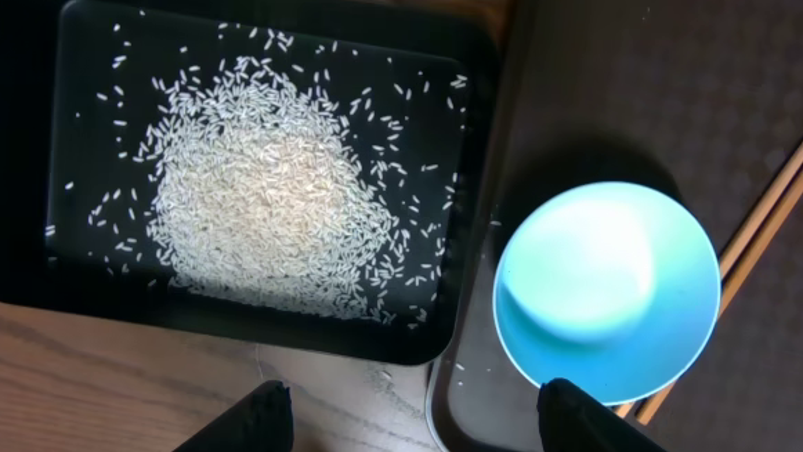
What's the distance between the gripper's fingertips and the light-blue bowl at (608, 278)? (in cm)
Answer: Approximately 22.1cm.
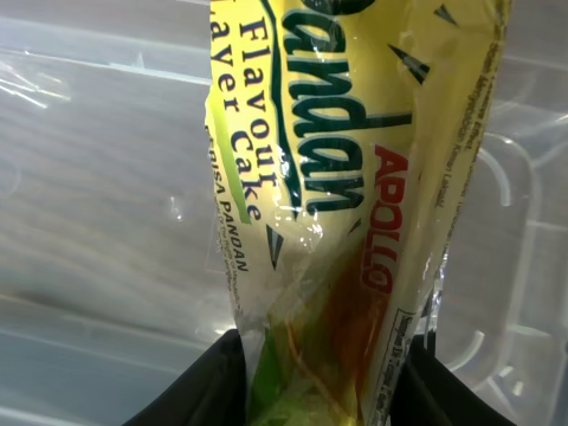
What's the distance between the gripper's fingertips and the yellow-green snack wrapper? (in cm)
Answer: Approximately 6.6cm.
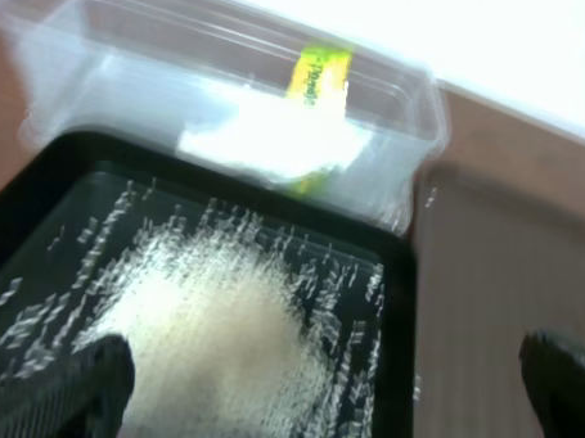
What's the distance between the gripper's fingertips and the black tray at (66, 189)? (in cm)
Answer: Approximately 28.1cm.
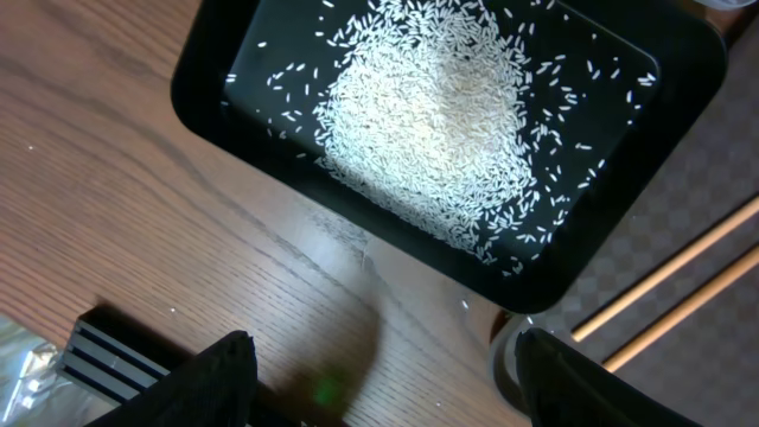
What's the distance between the gripper's fingertips and the black tray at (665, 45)? (in cm)
Answer: Approximately 24.6cm.
